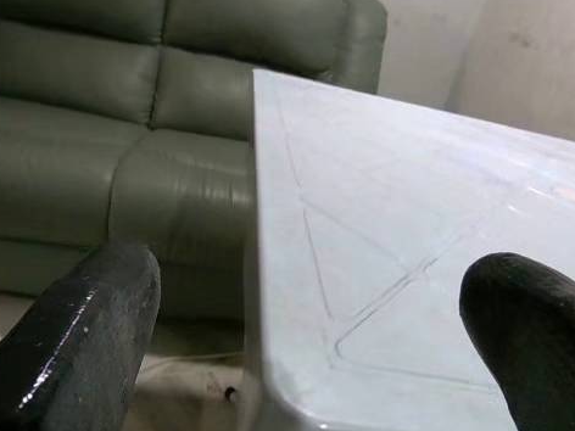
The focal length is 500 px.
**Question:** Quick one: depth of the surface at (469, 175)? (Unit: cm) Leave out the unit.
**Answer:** 55.8

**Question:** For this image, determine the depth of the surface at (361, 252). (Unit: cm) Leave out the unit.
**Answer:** 31.1

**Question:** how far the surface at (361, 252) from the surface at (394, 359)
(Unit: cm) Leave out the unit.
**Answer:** 9.9

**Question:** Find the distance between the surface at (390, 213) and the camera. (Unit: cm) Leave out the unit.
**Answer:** 39.0

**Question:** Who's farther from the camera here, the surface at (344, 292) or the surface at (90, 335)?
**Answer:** surface at (344, 292)

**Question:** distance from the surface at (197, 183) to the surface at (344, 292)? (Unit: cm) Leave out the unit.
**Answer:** 78.5

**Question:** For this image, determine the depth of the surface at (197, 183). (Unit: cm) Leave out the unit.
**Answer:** 101.2

